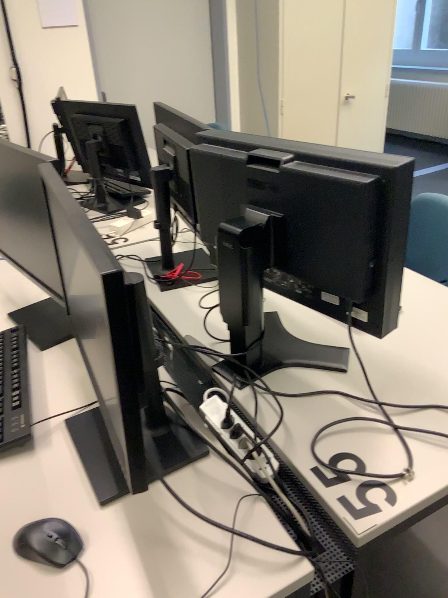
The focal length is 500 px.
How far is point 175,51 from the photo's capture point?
11.5 feet

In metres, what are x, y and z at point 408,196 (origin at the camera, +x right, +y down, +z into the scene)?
(0.34, -0.18, 0.91)

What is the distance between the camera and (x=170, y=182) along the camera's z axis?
4.98ft

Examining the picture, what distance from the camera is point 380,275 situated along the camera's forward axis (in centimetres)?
96

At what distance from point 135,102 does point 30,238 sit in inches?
95.3

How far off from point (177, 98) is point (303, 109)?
945 millimetres

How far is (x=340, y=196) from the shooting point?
2.92ft

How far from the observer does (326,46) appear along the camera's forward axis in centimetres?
329

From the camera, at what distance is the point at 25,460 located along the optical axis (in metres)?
0.99

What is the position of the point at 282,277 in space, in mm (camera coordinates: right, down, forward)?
(134, -33, 1117)

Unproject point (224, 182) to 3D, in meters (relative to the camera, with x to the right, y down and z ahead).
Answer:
(0.00, -0.25, 1.13)

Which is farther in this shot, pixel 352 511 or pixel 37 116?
pixel 37 116

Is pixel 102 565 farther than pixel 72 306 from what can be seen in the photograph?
No

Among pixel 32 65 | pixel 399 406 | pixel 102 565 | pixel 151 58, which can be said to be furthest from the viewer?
pixel 151 58

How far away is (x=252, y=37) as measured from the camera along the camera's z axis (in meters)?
3.32

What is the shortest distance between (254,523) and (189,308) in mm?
749

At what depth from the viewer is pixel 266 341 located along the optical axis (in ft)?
4.07

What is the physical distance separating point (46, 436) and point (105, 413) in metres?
0.29

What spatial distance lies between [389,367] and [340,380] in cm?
13

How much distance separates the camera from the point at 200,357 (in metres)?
1.28

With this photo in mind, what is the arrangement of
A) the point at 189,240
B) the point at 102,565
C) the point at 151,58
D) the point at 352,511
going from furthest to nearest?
the point at 151,58 > the point at 189,240 > the point at 352,511 > the point at 102,565

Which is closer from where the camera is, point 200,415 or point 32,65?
point 200,415

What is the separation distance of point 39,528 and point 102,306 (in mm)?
415
